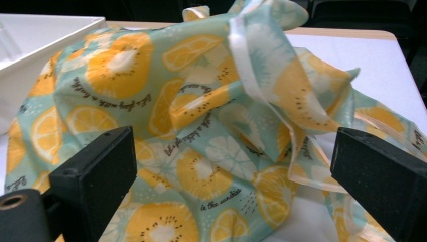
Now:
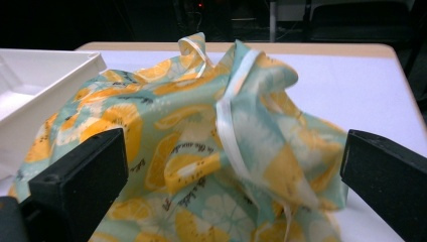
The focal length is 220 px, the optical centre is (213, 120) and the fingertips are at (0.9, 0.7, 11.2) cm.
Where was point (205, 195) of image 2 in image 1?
[210, 135]
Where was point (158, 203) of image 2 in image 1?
[161, 148]
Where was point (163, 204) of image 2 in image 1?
[165, 150]
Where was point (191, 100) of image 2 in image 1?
[203, 29]
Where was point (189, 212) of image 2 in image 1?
[192, 154]
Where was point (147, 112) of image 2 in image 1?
[158, 37]
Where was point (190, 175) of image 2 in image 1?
[197, 108]
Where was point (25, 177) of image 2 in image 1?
[29, 110]
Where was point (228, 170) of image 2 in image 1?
[234, 107]
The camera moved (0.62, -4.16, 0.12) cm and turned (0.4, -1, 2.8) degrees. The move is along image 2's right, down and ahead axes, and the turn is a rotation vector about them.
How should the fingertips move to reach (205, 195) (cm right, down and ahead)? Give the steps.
In image 1: (210, 135)
Lens distortion: small
Corrected for the turn = (210, 135) rotated by (-0.4, 1, -2.8) degrees = (215, 137)
Disparity in y = 137 - 195 = -58 px
Pixels from centre = 137 - 120 = 17 px
Depth = (focal length * move down - pixels from centre * move ahead) / disparity = (220 * (-4.16) - 17 * 0.12) / (-58) = (-915.2 - 2.04) / (-58) = -917.24 / (-58) = 15.8 cm
Right of the camera = (x - centre x) * depth / focal length = (205 - 213) * 15.8 / 220 = -0.6 cm
Down from the camera = (y - centre y) * depth / focal length = (195 - 120) * 15.8 / 220 = 5.4 cm
Offset = (right, down, depth) - fingertips = (-0.6, 5.4, 15.8) - (0.9, 0.7, 11.2) = (-1.5, 4.7, 4.6) cm
Between the fingers? no
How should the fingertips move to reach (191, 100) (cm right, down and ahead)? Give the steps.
In image 1: (203, 29)
Lens distortion: small
Corrected for the turn = (203, 29) rotated by (-0.4, 1, -2.8) degrees = (202, 31)
Disparity in y = 31 - 100 = -69 px
Pixels from centre = 31 - 120 = -89 px
Depth = (focal length * move down - pixels from centre * move ahead) / disparity = (220 * (-4.16) - (-89) * 0.12) / (-69) = (-915.2 - (-10.68)) / (-69) = -904.52 / (-69) = 13.1 cm
Right of the camera = (x - centre x) * depth / focal length = (191 - 213) * 13.1 / 220 = -1.3 cm
Down from the camera = (y - centre y) * depth / focal length = (100 - 120) * 13.1 / 220 = -1.2 cm
Offset = (right, down, depth) - fingertips = (-1.3, -1.2, 13.1) - (0.9, 0.7, 11.2) = (-2.2, -1.9, 1.9) cm
Between the fingers? no
